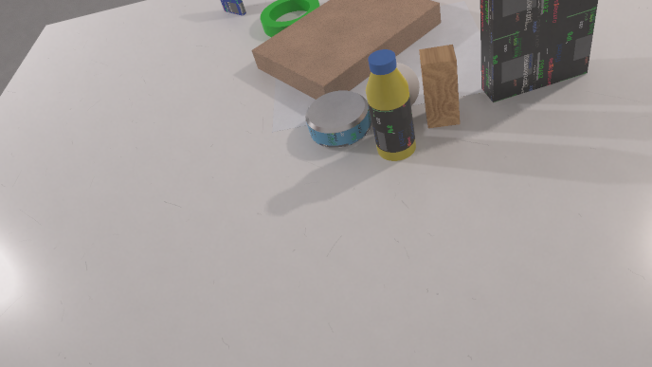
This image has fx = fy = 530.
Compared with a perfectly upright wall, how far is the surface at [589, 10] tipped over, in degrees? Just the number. 0
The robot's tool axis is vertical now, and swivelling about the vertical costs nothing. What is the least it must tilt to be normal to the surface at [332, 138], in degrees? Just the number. 90
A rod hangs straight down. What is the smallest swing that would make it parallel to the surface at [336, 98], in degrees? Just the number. 90
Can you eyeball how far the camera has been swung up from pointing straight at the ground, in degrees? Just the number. 44
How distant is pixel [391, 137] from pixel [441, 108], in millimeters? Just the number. 81
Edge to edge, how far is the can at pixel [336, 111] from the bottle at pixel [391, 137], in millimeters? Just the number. 21
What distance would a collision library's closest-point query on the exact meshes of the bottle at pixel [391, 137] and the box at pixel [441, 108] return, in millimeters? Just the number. 26
